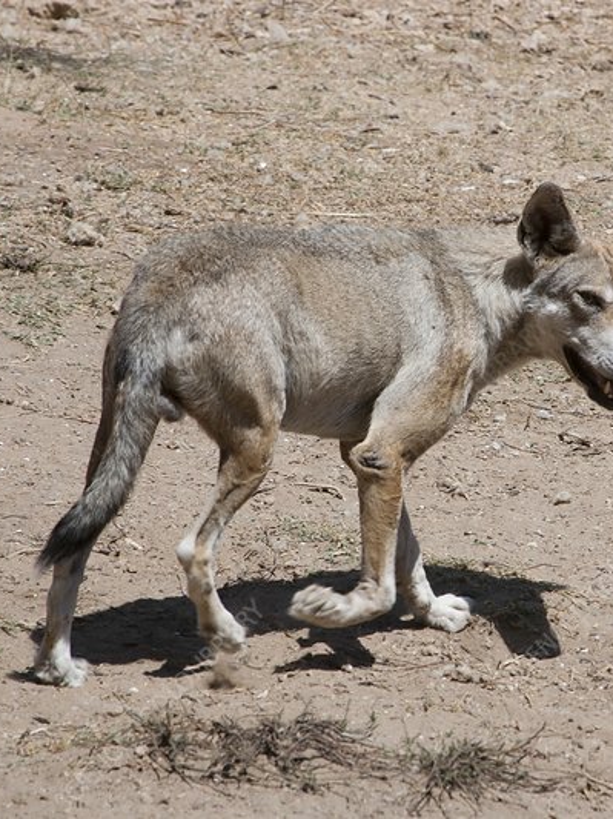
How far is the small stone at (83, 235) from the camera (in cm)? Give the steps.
Edge pixels: (62, 237), (103, 237)
True size ≈ 29.3 cm
Size in pixels = 103 - 62 = 41 px
Focal length ≈ 2950 px
Depth = focal length · true size / size in pixels = 2950 · 29.3 / 41 = 2108.2 cm
